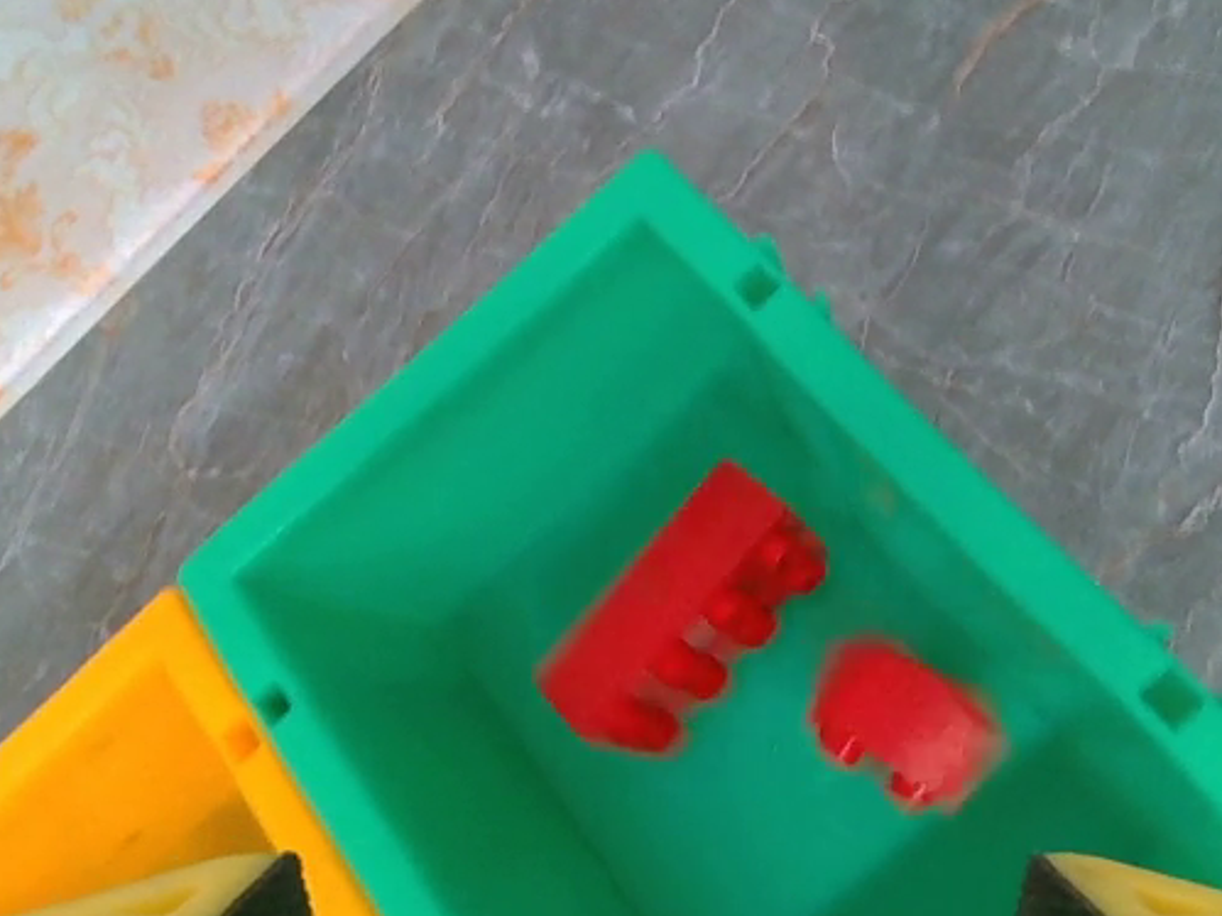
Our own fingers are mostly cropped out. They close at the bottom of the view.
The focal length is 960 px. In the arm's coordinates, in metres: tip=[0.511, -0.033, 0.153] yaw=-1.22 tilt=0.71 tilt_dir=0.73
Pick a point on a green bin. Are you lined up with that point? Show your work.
Green bin: pixel (454, 547)
Where the gripper would land if lowered straight down: (835, 800)
Offset right in the picture ≈ -0.080 m
Offset up in the picture ≈ 0.056 m
Picture right, in the arm's axes = (cos(yaw), sin(yaw)) = (cos(-1.22), sin(-1.22)) = (0.344, -0.939)
Picture up, in the arm's axes = (-sin(yaw), cos(yaw)) = (0.939, 0.344)
Move = offset right · picture right + offset up · picture up = -0.080 · (0.344, -0.939) + 0.056 · (0.939, 0.344) = (0.025, 0.094) m
Target = tip + move = (0.511, -0.033) + (0.025, 0.094) = (0.536, 0.061) m
Length of the move = √(0.025² + 0.094²) = 0.097 m
Lined up (within 0.02 m)? 0.097 ≥ 0.02, so no
